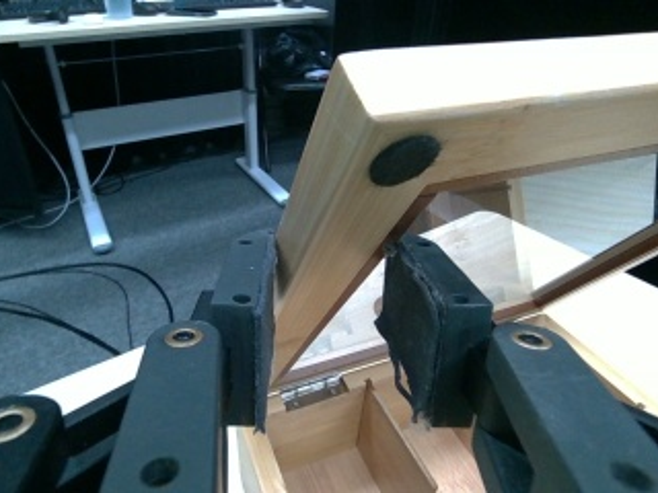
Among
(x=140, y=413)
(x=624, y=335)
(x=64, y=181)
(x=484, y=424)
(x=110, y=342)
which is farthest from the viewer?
(x=64, y=181)

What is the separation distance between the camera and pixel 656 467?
54 mm

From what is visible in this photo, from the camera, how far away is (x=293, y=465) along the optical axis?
291 millimetres

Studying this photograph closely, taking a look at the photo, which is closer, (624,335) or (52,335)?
(624,335)

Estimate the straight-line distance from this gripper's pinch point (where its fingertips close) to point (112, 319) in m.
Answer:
1.42

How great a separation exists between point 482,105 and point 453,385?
4.9 centimetres

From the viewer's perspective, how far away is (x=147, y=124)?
1.91 meters

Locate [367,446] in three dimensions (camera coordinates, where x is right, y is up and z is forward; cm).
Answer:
(2.5, -13.3, 29.8)

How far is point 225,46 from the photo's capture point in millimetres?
1945

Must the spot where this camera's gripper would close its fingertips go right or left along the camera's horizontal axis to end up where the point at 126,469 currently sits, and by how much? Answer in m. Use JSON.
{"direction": "left", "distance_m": 0.023}

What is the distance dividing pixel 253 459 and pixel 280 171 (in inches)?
86.77

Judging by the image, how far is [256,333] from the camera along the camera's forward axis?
7.7 centimetres

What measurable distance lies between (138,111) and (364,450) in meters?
1.92

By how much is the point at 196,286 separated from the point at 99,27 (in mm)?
853

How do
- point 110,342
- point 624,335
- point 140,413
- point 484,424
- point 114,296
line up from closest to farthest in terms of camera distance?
point 140,413
point 484,424
point 624,335
point 110,342
point 114,296

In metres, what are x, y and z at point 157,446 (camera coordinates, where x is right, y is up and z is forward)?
(-0.020, -0.024, 0.051)

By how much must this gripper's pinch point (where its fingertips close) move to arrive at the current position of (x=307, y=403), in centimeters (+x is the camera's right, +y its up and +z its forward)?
(-1.3, -8.5, 14.9)

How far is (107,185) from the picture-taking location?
2.10m

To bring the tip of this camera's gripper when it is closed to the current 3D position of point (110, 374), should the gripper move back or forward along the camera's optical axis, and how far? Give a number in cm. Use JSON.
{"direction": "forward", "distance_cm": 24.2}

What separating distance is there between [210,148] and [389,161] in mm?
2611

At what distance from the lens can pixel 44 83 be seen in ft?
5.48

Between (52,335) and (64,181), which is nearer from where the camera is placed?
(52,335)

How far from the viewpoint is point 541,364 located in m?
0.07

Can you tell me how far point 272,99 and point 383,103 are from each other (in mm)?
2561

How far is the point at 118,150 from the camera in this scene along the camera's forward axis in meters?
2.18

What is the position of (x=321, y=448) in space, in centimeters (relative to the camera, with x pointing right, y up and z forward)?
(-0.5, -13.4, 29.4)

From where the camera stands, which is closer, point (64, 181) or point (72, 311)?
point (72, 311)
